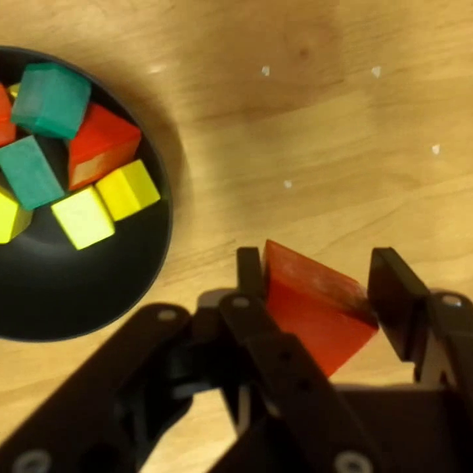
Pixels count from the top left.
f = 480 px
Q: To reach the green block at (54,90), which way would the yellow block at (127,191) need to slide across the image, right or left?
A: left
Q: Imagine someone sliding the bowl at (28,290) over to the yellow block at (127,191). Right or left, in the image?
A: right
Q: width of the green block at (54,90) more than 0.016 m? Write 1 for yes and 0 for no.
A: 1
Q: To land on the yellow block at (127,191), should the bowl at (28,290) move up or down on screen?
A: up
Q: Assuming the yellow block at (127,191) stays put, should the green block at (54,90) be carried down or up in the picture to reach it?
A: down
